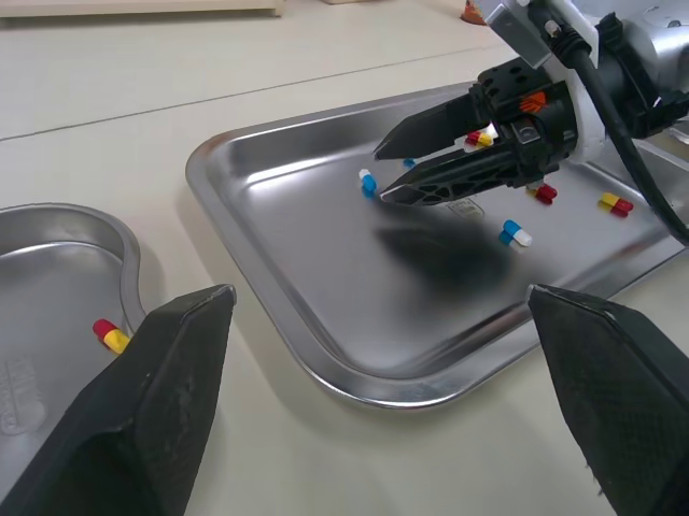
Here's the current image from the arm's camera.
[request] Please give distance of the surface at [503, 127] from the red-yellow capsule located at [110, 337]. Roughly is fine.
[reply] 21cm
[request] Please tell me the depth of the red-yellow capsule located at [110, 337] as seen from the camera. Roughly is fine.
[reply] 18cm
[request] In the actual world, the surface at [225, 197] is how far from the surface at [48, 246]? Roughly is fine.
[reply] 9cm
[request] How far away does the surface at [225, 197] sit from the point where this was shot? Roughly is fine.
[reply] 25cm
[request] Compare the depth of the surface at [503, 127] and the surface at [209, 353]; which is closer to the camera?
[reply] the surface at [209, 353]
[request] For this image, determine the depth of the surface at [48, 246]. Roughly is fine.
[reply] 21cm
